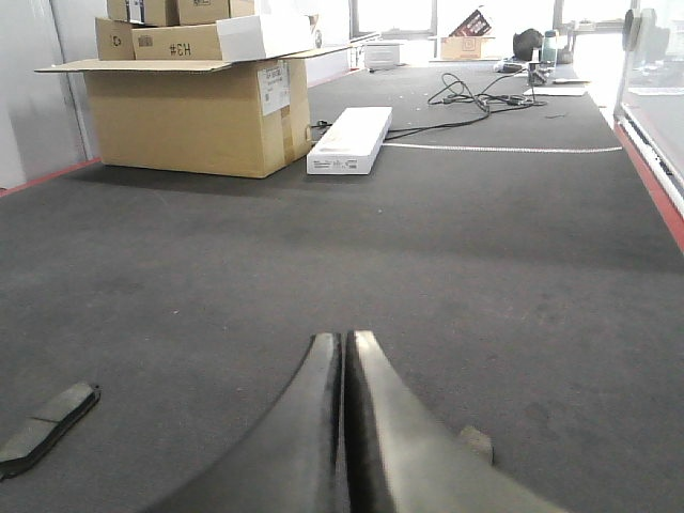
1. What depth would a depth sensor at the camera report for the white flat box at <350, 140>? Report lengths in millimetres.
1244 mm.
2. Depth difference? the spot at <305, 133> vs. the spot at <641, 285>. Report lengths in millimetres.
652 mm.
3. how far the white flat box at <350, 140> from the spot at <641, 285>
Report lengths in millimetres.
742 mm.
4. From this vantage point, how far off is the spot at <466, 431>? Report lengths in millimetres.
428 mm.
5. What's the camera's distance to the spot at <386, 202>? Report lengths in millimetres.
982 mm.
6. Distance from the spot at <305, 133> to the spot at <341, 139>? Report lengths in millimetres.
106 mm.
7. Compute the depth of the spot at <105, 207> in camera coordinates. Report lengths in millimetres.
1024 mm.
